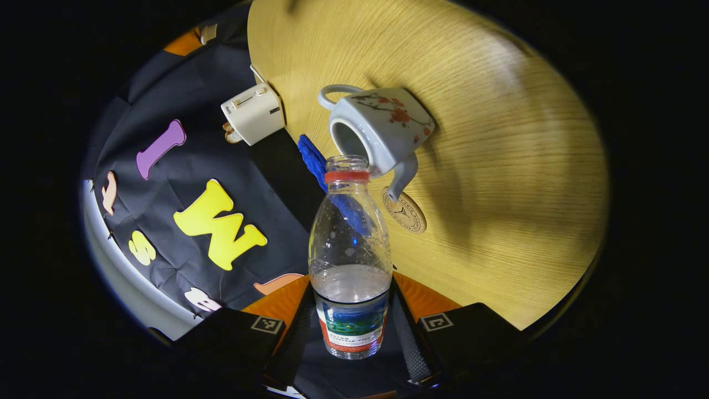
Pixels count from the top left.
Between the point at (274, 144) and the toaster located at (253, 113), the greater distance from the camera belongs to the point at (274, 144).
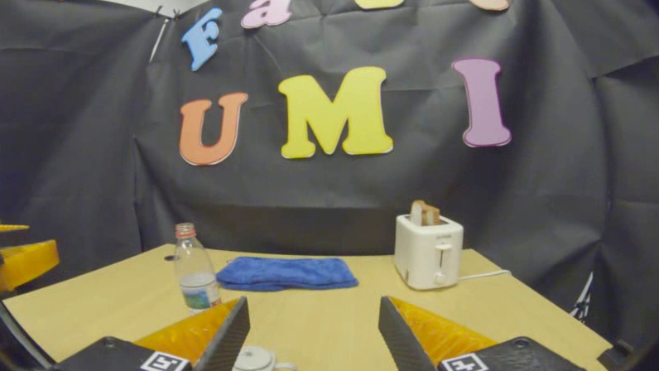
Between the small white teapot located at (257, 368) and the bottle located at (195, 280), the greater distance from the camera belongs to the bottle.
